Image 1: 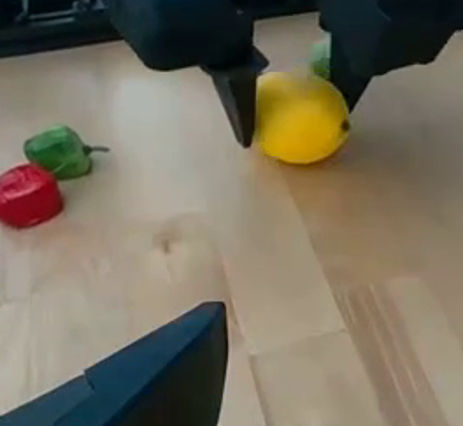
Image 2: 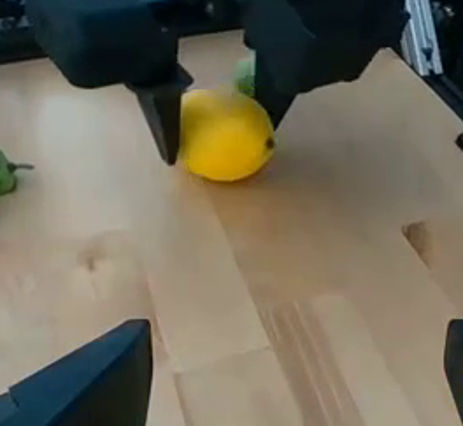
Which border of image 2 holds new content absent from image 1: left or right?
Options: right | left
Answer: right
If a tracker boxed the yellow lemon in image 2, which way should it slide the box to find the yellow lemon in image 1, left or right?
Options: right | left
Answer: right
